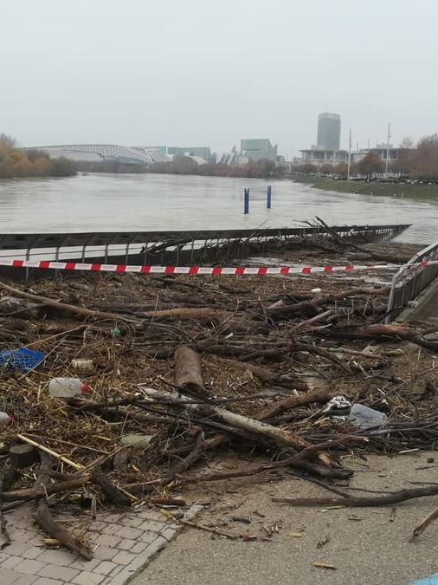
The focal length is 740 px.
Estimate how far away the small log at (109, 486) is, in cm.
453.1
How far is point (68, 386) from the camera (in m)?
6.12
